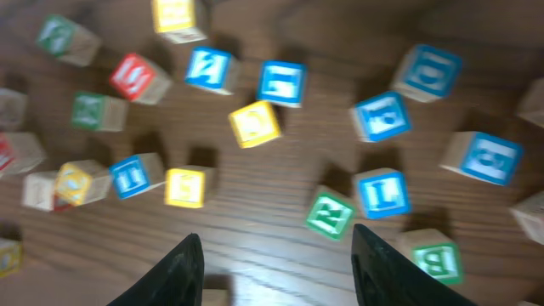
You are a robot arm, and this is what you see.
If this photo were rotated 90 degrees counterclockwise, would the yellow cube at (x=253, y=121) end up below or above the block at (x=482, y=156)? Below.
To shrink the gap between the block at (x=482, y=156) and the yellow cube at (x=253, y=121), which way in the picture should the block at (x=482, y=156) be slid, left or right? Left.
